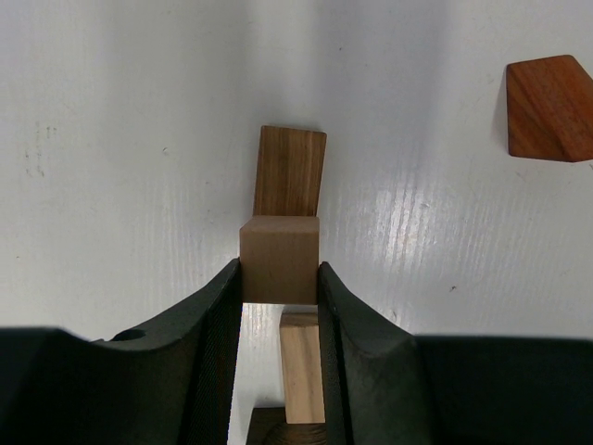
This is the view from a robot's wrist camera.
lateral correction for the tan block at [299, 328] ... Right by 0.3 inches
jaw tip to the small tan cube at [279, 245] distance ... 0.6 inches
